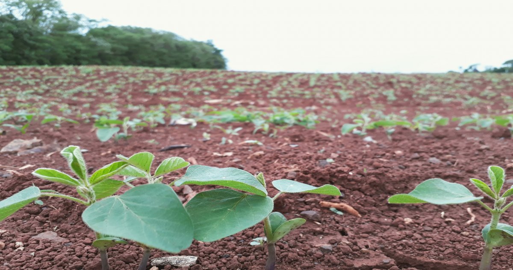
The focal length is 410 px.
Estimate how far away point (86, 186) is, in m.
0.191
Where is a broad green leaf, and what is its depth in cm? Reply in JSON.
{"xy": [143, 217], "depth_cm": 16.2}
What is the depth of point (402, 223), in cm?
29.3
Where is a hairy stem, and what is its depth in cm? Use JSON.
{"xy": [65, 197], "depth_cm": 18.7}
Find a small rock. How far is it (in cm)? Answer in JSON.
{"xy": [175, 260], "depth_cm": 23.3}
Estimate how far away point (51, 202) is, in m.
0.299
